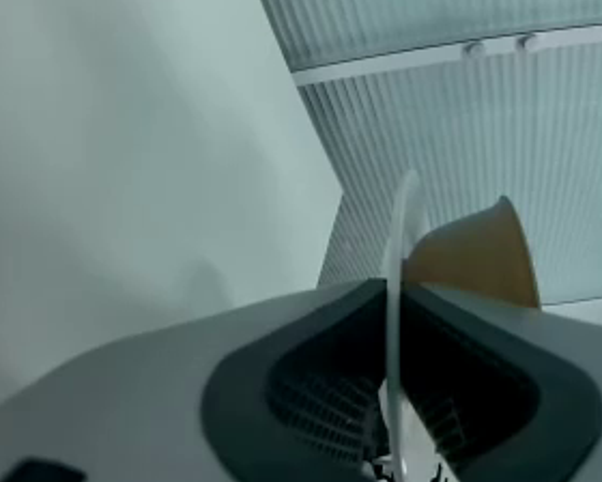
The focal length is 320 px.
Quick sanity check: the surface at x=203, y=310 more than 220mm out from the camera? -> Yes
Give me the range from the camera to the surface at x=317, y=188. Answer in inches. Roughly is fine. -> ~25in
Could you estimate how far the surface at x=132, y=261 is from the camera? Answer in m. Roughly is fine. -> ~0.31m
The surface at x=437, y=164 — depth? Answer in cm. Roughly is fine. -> ~69cm
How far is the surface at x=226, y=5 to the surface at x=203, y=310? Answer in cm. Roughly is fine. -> ~38cm
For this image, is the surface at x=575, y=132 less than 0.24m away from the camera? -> No
